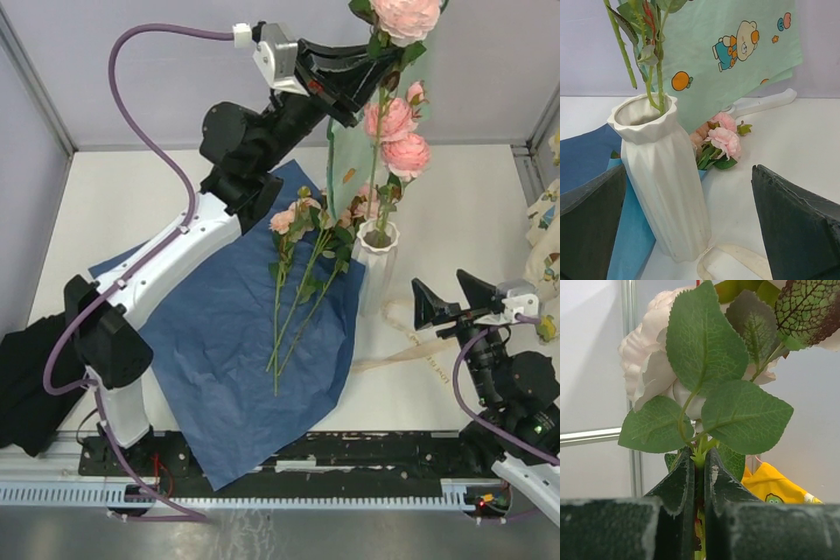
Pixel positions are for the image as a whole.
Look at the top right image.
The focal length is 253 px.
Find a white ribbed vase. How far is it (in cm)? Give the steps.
Location: (663, 175)
Edges: (634, 189), (696, 167)
Size in the image = √((696 - 634)² + (189 - 167)²) = 66 px
Physical size ≈ 7.1 cm
Distance = focal length × physical size / size in the image = 253 × 7.1 / 66 = 27.2 cm
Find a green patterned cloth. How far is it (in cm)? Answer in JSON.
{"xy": [724, 52], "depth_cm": 45.4}
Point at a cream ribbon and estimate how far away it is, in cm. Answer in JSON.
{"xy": [736, 259], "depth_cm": 35.5}
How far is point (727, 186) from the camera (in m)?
0.463
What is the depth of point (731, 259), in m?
0.356
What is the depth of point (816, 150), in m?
0.493
